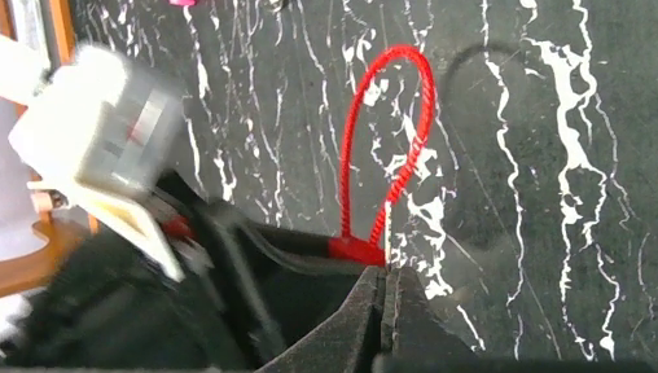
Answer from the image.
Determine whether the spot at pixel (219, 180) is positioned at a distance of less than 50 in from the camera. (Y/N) Y.
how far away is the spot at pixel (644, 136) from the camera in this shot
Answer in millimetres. 233
